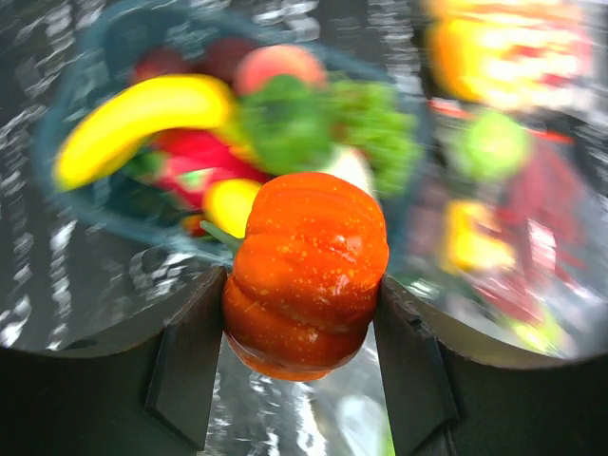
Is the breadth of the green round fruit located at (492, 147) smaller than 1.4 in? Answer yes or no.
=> no
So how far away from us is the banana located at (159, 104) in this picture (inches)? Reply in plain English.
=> Roughly 11.3 in.
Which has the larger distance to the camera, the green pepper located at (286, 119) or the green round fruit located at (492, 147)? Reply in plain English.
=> The green round fruit is farther.
